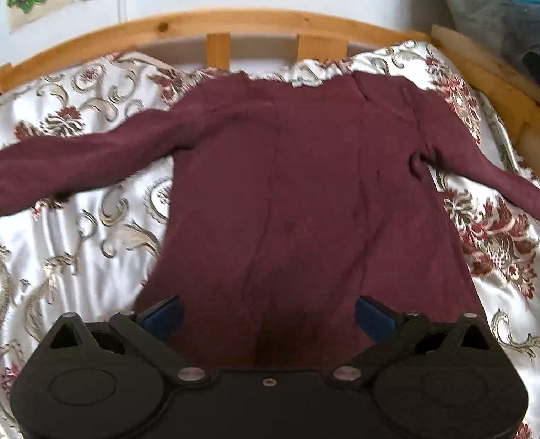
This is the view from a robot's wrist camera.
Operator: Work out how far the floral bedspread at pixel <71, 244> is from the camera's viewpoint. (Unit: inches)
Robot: 9in
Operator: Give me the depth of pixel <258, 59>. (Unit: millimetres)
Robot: 493mm
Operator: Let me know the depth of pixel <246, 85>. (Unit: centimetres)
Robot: 41cm
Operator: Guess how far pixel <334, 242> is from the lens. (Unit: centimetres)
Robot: 24cm
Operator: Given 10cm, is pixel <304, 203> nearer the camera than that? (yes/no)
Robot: no
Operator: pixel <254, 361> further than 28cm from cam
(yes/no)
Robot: no
